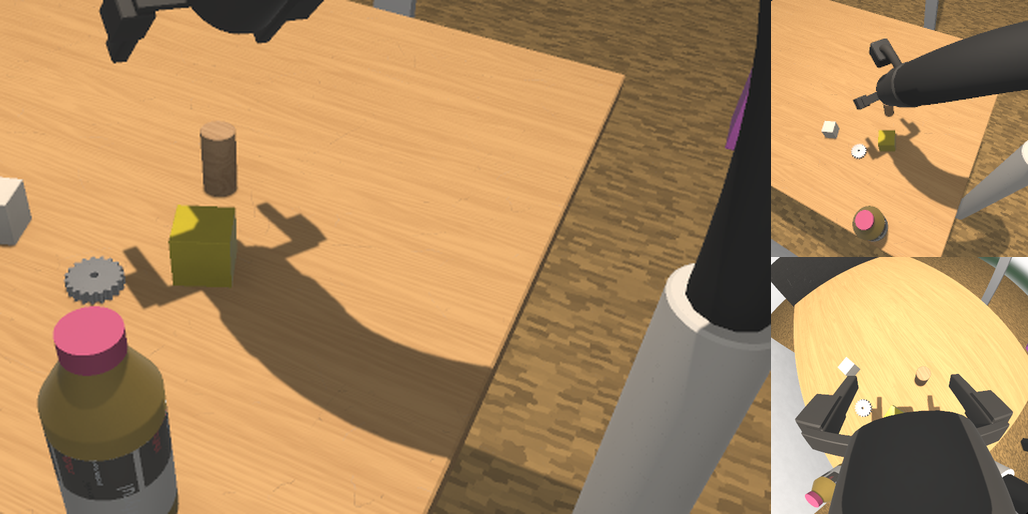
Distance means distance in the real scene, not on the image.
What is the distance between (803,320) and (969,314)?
631 mm

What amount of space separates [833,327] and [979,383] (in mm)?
450

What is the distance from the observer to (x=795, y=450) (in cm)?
36.1

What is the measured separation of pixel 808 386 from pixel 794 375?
0.534 meters

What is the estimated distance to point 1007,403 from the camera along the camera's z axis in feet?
0.782

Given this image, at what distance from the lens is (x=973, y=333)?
0.920ft

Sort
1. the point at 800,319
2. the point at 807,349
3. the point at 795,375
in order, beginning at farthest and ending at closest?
1. the point at 795,375
2. the point at 800,319
3. the point at 807,349

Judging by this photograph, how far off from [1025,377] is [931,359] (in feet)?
1.079

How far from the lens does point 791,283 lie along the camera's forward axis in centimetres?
26.8

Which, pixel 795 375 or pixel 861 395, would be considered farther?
pixel 795 375

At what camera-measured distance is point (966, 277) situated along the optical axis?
1.488m

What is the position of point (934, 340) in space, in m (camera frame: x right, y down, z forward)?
(0.088, -0.111, 0.284)

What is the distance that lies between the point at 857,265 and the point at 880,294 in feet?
1.253

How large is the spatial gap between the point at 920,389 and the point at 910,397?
2.7cm

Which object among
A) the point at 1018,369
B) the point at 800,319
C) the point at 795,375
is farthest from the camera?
the point at 795,375

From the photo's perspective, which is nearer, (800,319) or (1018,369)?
(1018,369)

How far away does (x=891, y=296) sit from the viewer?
0.325 m

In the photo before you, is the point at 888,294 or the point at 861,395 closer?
the point at 861,395

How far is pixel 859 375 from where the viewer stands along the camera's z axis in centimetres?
28.0

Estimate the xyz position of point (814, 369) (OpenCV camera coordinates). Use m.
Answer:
(-0.249, -0.040, 0.294)

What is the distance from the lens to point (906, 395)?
26.5cm

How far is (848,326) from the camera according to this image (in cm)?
31.2

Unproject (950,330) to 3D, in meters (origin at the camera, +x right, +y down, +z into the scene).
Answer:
(0.140, -0.144, 0.286)
